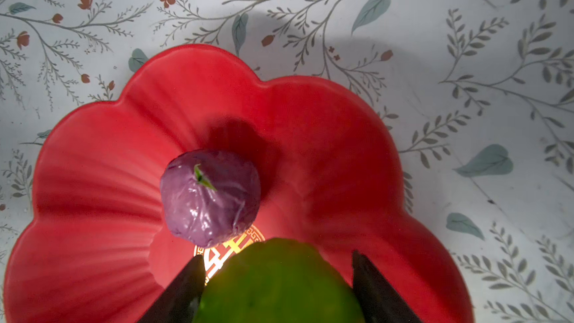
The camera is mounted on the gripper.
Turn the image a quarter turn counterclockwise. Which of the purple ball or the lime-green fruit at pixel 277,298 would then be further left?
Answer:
the purple ball
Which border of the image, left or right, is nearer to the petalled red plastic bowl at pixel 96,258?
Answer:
left
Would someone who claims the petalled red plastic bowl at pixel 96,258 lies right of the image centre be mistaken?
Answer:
yes
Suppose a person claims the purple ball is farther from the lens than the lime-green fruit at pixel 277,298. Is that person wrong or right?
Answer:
right
